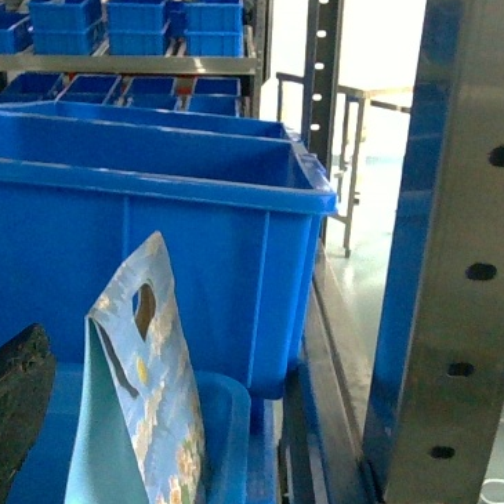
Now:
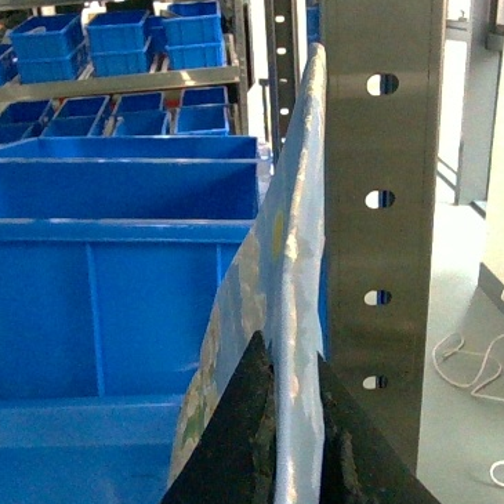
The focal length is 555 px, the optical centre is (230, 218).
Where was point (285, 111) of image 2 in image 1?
[317, 96]
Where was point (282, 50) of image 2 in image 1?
[322, 33]
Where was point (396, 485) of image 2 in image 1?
on the gripper
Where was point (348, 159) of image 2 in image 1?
[475, 103]
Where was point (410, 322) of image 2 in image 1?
out of view
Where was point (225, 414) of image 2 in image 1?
on the gripper
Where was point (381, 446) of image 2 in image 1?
on the gripper
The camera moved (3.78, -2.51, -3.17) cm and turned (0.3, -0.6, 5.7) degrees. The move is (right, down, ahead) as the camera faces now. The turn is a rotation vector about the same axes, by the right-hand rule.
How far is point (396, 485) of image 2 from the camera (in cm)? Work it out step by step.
Match in image 1: it moves with the camera, so can't triangulate
Depth ≈ 6.5 cm
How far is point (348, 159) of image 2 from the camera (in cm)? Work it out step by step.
Match in image 1: (475, 103)
Lens distortion: small
Corrected for the turn = (475, 103) rotated by (-0.3, 0.6, -5.7) degrees = (469, 81)
Parallax in x = 469 - 348 = 121 px
Pixels from centre = 469 - 230 = 239 px
Depth = (focal length * move right - pixels from centre * move ahead) / parallax = (555 * 3.78 - 239 * (-3.17)) / 121 = (2097.9 - (-757.63)) / 121 = 2855.53 / 121 = 23.6 cm
